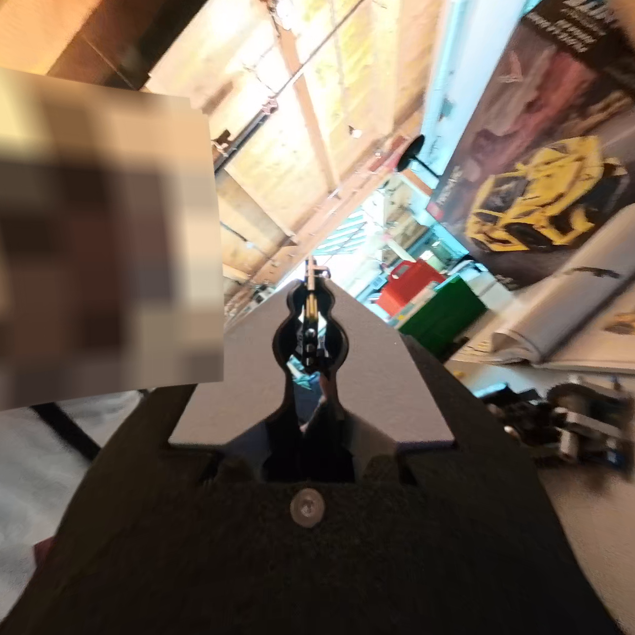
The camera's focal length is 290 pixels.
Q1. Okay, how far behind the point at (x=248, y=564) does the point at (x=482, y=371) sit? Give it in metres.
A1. Something like 0.34 meters.

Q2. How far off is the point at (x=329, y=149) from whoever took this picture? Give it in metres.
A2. The camera is 4.05 meters from the point at (x=329, y=149).

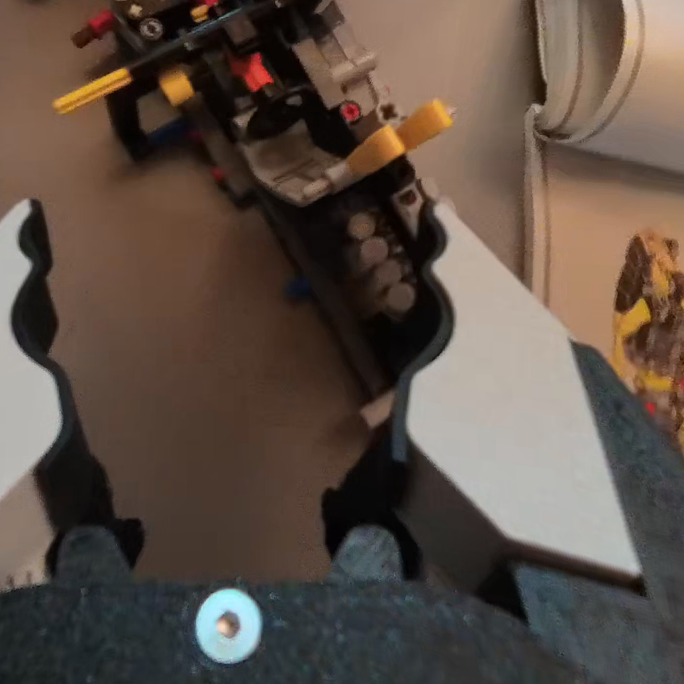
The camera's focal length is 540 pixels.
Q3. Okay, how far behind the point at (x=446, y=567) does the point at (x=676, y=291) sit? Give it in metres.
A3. Something like 0.17 meters.

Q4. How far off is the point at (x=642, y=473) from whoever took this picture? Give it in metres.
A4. The camera is 0.08 meters from the point at (x=642, y=473).

